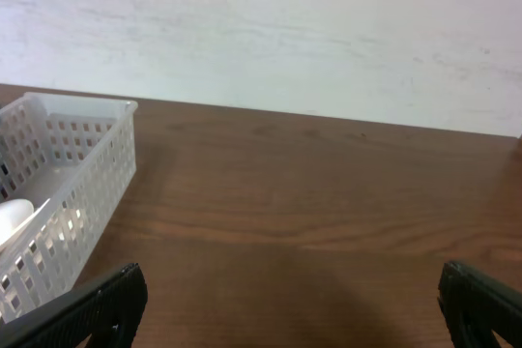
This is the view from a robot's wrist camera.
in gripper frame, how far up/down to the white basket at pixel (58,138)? 4.6 centimeters down
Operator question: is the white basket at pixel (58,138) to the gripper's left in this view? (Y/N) Y
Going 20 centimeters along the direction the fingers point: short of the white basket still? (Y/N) Y
